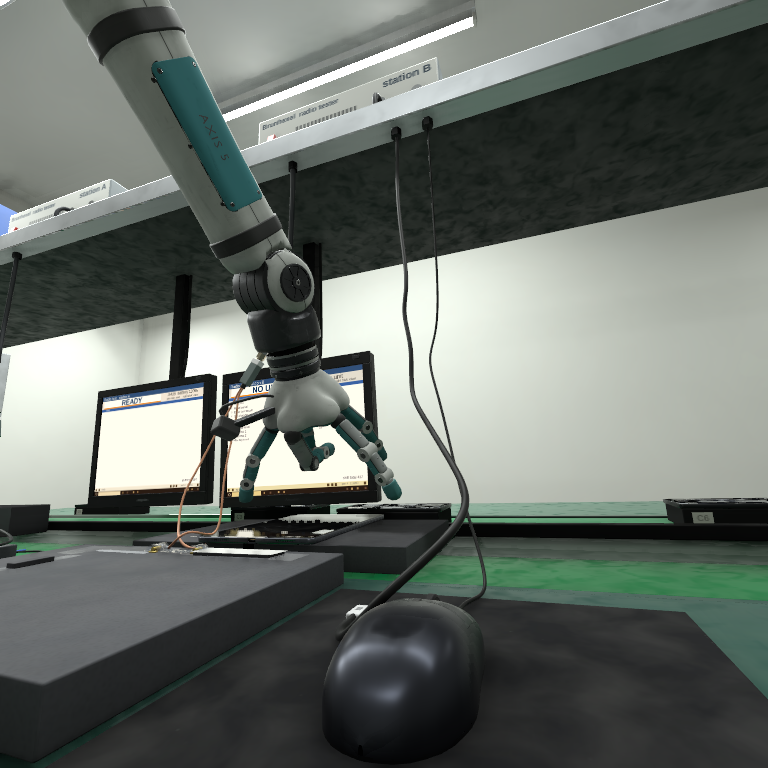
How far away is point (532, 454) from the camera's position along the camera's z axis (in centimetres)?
210.4

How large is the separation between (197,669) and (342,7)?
6.766 ft

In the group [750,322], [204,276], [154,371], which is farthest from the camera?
[154,371]

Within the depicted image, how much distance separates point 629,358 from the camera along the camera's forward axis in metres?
2.032

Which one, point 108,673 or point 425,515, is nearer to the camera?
point 108,673

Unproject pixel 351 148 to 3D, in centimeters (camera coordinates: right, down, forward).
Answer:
(-5.0, -36.5, 63.9)

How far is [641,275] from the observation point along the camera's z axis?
81.94 inches

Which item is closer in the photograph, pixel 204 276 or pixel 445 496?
pixel 204 276

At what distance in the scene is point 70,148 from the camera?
2.161 m

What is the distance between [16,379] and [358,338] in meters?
2.009

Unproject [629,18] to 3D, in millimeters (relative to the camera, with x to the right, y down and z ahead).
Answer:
(296, -440, 497)

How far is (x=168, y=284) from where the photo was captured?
110.4cm

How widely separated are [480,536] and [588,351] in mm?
1776

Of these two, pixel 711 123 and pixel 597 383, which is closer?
pixel 711 123

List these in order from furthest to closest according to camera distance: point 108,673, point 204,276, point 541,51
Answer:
1. point 204,276
2. point 541,51
3. point 108,673

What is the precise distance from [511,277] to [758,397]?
124.7cm

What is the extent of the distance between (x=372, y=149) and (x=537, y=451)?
1.791 m

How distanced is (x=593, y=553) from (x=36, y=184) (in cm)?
327.9

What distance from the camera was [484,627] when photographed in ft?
0.876

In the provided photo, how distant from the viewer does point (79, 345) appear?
2770 millimetres

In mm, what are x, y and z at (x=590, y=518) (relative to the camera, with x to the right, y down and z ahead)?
(399, 260, 797)

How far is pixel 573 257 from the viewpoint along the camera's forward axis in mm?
2212

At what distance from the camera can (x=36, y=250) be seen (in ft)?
2.899
